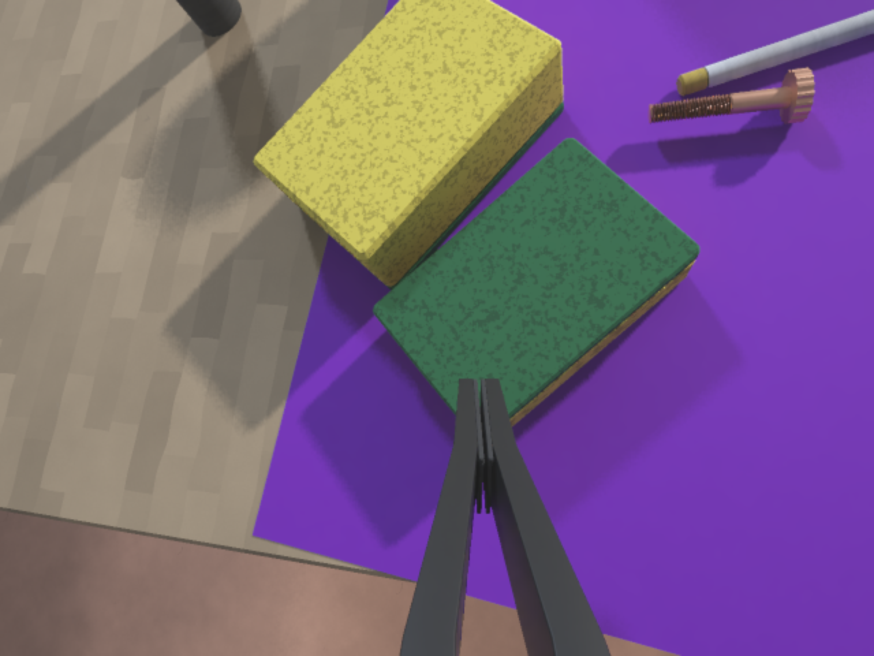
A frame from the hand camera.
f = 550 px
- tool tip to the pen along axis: 109 millimeters
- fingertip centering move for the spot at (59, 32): 251 millimeters to the left, then 97 millimeters up
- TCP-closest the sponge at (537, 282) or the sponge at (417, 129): the sponge at (537, 282)
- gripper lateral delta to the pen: 120 millimeters to the right
